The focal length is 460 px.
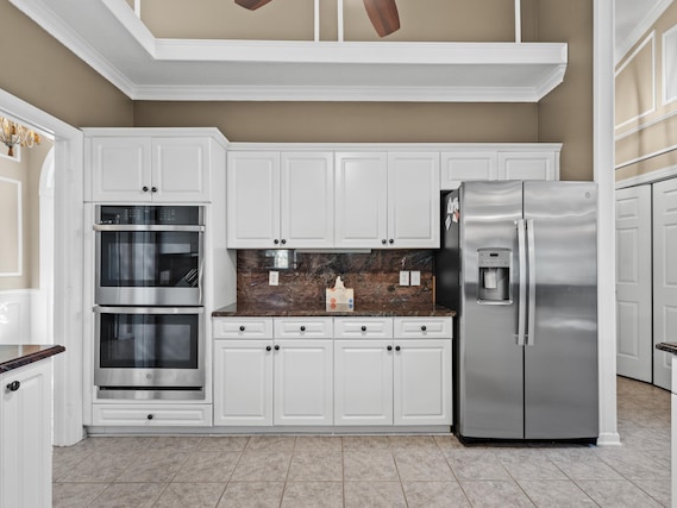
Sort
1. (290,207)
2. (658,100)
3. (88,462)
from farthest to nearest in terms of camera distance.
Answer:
1. (658,100)
2. (290,207)
3. (88,462)

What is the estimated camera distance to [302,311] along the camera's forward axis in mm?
3539

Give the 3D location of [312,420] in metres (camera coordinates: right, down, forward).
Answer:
(-0.20, 1.25, 3.48)

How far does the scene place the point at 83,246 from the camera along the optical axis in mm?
3405

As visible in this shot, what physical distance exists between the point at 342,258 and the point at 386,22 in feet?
6.78

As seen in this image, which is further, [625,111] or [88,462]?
[625,111]

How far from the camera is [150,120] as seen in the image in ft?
13.7

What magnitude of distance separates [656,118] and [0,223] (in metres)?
6.69

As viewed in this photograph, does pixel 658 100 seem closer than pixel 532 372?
No

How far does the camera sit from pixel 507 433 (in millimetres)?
3260

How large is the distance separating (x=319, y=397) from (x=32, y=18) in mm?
3117

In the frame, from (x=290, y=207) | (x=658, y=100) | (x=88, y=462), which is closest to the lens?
(x=88, y=462)

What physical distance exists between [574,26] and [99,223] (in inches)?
154

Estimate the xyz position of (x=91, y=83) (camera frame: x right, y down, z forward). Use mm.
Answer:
(-1880, -1292, 3536)

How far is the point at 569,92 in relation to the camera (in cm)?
370

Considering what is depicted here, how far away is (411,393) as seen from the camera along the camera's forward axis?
3477 millimetres

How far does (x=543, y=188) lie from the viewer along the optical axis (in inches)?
127

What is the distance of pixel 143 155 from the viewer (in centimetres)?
341

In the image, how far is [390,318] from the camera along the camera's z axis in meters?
3.49

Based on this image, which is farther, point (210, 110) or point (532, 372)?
point (210, 110)

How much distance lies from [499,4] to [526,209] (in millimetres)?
2080

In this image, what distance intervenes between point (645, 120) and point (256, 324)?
4510 mm

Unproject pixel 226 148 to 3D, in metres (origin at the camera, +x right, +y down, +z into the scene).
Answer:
(-0.91, -0.86, 3.76)
